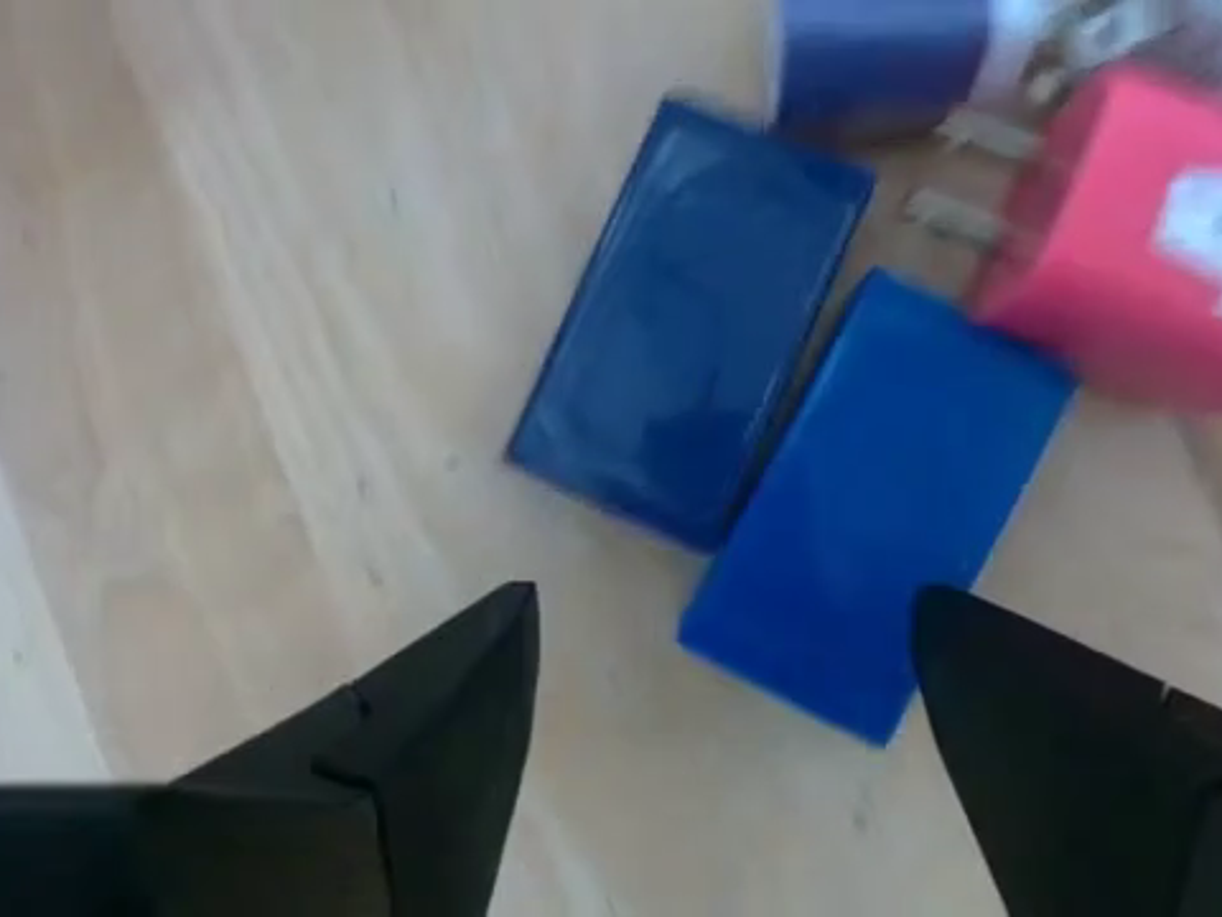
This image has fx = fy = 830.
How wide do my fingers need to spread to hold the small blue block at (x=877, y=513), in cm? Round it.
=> 3 cm.
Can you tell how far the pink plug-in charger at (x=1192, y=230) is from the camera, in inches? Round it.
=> 4 in.
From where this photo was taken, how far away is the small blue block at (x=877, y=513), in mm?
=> 116 mm.
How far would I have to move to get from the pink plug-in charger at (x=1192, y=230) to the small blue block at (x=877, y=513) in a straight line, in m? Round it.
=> 0.05 m.
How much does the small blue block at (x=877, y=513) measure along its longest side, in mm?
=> 58 mm.
